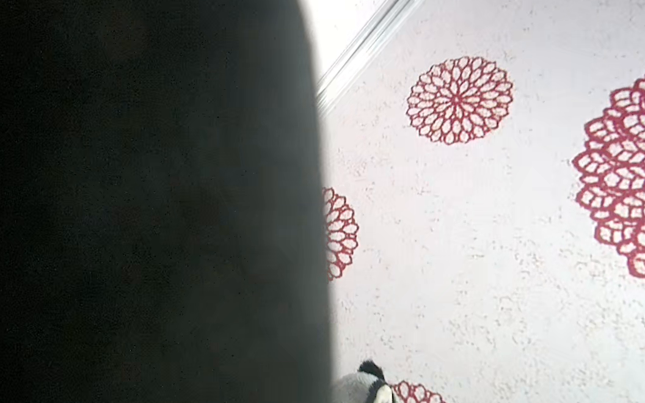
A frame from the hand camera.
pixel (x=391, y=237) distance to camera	77 cm
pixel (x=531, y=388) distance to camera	65 cm
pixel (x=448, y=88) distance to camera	81 cm
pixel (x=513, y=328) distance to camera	68 cm
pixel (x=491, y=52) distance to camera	80 cm
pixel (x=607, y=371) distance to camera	64 cm
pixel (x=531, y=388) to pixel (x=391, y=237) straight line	28 cm
